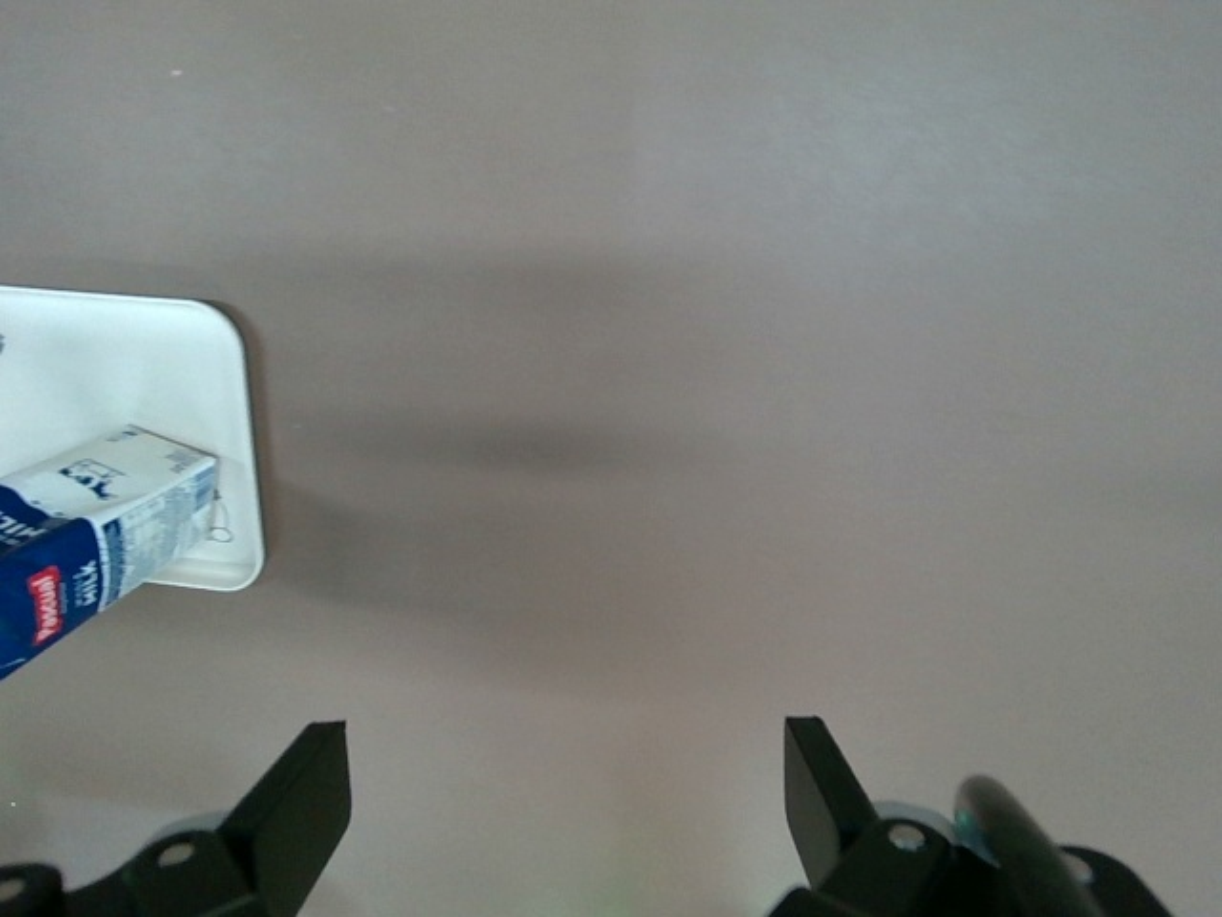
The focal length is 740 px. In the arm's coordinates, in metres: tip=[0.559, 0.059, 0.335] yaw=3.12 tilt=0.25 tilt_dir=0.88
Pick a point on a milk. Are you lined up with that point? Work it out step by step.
Milk: at (86, 547)
Going straight down, the gripper lands at: (673, 395)
Offset right in the image: about -0.333 m
Offset up in the image: about -0.068 m
Image right, in the arm's axes = (cos(yaw), sin(yaw)) = (cos(3.12), sin(3.12)) = (-1.000, 0.022)
Image up, in the arm's axes = (-sin(yaw), cos(yaw)) = (-0.022, -1.000)
Move = offset right * image right + offset up * image up = -0.333 * (-1.000, 0.022) + (-0.068) * (-0.022, -1.000) = (0.334, 0.061) m
Target = tip + move = (0.559, 0.059) + (0.334, 0.061) = (0.893, 0.120) m
Distance to move = sqrt(0.334^2 + 0.061^2) = 0.340 m
Lined up (within 0.02 m)? 0.340 >= 0.02, so no
